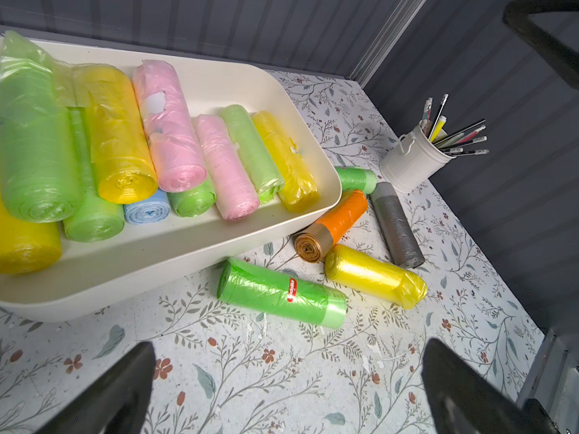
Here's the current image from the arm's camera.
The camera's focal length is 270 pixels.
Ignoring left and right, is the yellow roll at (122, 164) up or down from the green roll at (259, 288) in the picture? up
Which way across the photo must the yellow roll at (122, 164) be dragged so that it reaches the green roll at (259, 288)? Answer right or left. right
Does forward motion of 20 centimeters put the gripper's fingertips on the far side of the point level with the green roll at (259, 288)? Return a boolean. true
